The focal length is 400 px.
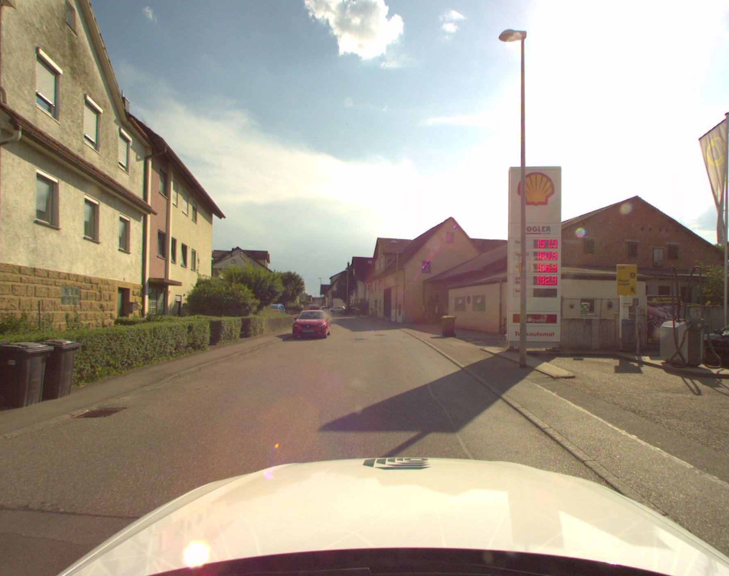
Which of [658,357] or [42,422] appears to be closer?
[42,422]

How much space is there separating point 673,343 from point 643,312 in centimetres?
389

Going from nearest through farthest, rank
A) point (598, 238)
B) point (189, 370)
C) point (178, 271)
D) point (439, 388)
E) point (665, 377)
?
point (439, 388)
point (665, 377)
point (189, 370)
point (178, 271)
point (598, 238)

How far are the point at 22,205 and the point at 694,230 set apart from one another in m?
40.2

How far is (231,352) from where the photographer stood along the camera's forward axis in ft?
44.1

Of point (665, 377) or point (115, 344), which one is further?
point (115, 344)

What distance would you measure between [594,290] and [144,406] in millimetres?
20028

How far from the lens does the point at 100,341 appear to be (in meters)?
8.43

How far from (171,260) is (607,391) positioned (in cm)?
1892

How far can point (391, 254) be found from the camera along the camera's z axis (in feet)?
165

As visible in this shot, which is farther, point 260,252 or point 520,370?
point 260,252

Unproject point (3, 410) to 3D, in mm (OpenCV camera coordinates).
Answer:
(-5294, 1797, 6125)

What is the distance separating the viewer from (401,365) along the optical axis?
402 inches

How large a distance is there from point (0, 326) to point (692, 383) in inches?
519

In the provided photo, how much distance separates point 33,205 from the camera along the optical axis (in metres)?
9.59

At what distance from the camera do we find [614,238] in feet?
97.2

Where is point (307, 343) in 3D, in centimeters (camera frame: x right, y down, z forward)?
(-247, 248, 1784)

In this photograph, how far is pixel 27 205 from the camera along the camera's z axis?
944 centimetres

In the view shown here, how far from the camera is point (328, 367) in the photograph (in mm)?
10207

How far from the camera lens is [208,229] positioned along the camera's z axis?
88.6 feet

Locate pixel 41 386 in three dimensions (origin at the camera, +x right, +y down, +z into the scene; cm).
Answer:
(-508, 155, 655)

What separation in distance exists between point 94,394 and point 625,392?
9184 mm

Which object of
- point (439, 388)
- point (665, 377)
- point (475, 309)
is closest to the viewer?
point (439, 388)
